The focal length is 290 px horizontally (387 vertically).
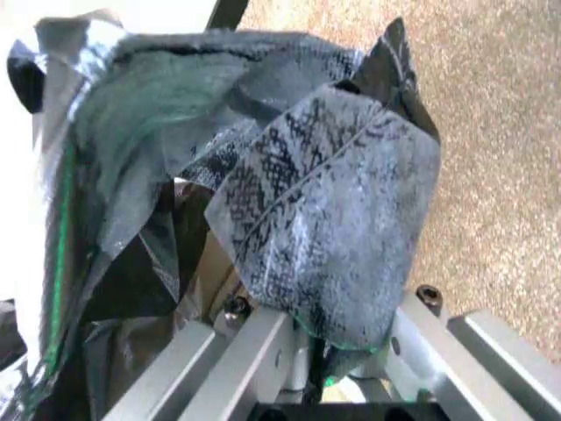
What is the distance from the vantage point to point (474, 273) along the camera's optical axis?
25.5cm

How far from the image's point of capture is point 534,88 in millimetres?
230

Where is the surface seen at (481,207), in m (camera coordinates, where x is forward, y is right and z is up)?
(0.253, 0.184, 0.002)

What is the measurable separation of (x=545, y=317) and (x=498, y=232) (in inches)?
2.26

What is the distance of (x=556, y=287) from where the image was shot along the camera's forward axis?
8.55 inches

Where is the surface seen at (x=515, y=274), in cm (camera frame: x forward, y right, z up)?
(23.5, 20.0, -4.0)

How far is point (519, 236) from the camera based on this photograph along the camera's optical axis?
0.234m

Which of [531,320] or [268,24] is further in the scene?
[268,24]

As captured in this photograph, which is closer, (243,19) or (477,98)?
(477,98)

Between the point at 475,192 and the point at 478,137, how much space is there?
0.124 feet

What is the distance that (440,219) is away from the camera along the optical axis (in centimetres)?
27.7

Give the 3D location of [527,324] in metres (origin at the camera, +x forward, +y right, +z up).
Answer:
(0.228, 0.203, -0.070)

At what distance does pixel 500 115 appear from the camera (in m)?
0.246

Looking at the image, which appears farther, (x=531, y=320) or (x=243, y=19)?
(x=243, y=19)

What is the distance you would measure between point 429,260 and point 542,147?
11.1 centimetres

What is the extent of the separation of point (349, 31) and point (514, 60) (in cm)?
17.9

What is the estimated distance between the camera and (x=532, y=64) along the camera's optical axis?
23.1 centimetres

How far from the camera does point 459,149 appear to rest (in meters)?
0.268

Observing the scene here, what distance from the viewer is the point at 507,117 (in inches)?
9.52

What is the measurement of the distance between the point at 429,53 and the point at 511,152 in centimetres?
10.6

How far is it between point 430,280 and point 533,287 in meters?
0.077
